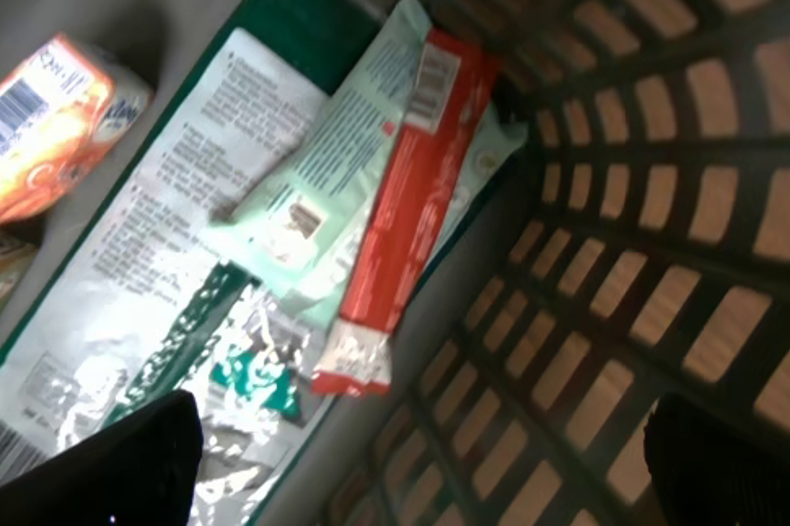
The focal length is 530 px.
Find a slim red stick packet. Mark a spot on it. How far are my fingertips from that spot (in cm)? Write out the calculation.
Where the fingertips would meet: at (415, 421), depth ≈ 9.5 cm
Slim red stick packet: at (458, 69), depth ≈ 21.1 cm
Ahead = object depth - fingertip depth = 21.1 - 9.5 = 11.6 cm
Right of the fingertips ≈ 1.6 cm
Down from the fingertips ≈ -9.9 cm
Straight-line distance = sqrt(ahead^2 + right^2 + down^2) = sqrt(11.6^2 + 1.6^2 + (-9.9)^2) = 15.3 cm
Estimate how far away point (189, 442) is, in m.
0.091
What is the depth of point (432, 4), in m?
0.215
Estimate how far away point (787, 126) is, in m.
0.126
